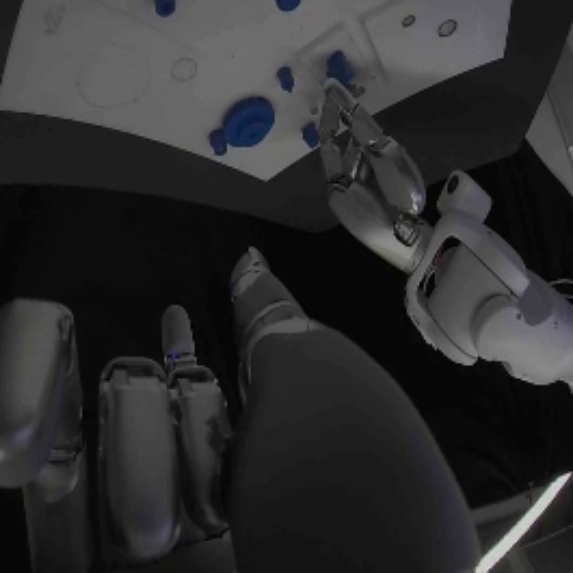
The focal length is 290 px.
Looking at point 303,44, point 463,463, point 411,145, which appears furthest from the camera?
point 463,463

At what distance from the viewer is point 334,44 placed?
253 mm

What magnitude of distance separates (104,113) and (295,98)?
0.204 m

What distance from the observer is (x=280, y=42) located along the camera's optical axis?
0.244 m

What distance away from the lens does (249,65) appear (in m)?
0.259

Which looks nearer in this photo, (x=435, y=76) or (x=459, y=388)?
(x=435, y=76)

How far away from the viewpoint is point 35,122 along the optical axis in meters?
0.192

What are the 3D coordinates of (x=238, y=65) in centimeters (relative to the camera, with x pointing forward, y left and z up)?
(25.5, 3.9, 17.1)

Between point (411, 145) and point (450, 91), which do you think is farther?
point (411, 145)

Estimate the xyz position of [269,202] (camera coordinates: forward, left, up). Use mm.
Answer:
(617, 34, 143)

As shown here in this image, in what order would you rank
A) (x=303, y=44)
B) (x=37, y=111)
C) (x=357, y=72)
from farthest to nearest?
(x=357, y=72) > (x=303, y=44) > (x=37, y=111)

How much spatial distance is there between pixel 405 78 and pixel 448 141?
25.3 cm

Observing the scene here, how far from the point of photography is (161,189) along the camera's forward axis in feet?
1.338

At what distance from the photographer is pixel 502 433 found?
3.401 ft

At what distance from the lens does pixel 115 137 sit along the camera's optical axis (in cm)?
26.9

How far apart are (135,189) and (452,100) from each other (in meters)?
0.476

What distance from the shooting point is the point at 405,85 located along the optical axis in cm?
33.7

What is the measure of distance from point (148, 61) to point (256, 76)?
10.8cm

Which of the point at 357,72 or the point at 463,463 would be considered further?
the point at 463,463

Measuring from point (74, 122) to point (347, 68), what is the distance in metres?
0.259

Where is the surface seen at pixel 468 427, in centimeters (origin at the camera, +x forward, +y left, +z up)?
(99.7, -74.5, -40.9)

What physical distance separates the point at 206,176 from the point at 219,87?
0.554 ft

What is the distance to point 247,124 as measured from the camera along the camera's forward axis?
315mm
